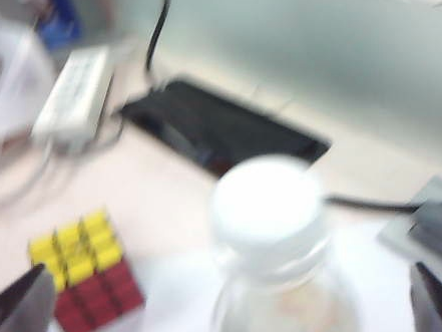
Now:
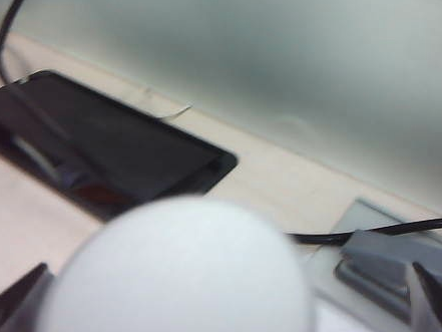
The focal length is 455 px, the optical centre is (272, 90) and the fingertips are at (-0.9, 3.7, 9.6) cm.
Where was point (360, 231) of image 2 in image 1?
[433, 202]
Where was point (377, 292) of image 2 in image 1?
out of view
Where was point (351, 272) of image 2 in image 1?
[423, 233]
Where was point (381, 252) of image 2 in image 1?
out of view
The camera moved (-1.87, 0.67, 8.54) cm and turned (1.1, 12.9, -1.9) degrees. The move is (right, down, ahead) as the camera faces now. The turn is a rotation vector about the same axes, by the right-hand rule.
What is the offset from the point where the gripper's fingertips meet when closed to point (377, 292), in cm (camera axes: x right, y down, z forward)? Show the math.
Same point in image 1: out of view, so can't triangulate
Depth ≈ 27.9 cm
Right of the camera = (x − centre x) × depth ÷ focal length = (377 − 272) × 27.9 ÷ 455 = 6.4 cm
Down from the camera = (y − centre y) × depth ÷ focal length = (292 − 90) × 27.9 ÷ 455 = 12.4 cm
From the fingertips = (right, down, depth) − fingertips = (6.4, 12.4, 27.9) − (-0.9, 3.7, 9.6) = (7.3, 8.7, 18.3) cm
If I closed now, would that point be between the fingertips? no
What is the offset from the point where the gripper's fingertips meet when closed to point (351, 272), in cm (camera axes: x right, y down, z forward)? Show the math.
Same point in image 1: (423, 233)
Lens distortion: small
Corrected for the turn = (423, 233) rotated by (-1.1, -12.9, 1.9) degrees = (311, 239)
Shift in x = 311 − 351 = -40 px
Pixels from centre = 311 − 272 = 39 px
Depth = (focal length × move right − pixels from centre × move ahead) ÷ shift = (455 × (-1.87) − 39 × 8.54) ÷ (-40) = (-850.85 − 333.06) ÷ (-40) = -1183.91 ÷ (-40) = 29.6 cm
Right of the camera = (x − centre x) × depth ÷ focal length = (351 − 272) × 29.6 ÷ 455 = 5.1 cm
Down from the camera = (y − centre y) × depth ÷ focal length = (272 − 90) × 29.6 ÷ 455 = 11.8 cm
From the fingertips = (right, down, depth) − fingertips = (5.1, 11.8, 29.6) − (-0.9, 3.7, 9.6) = (6.0, 8.1, 20.0) cm
If I closed now, would that point be between the fingertips? no
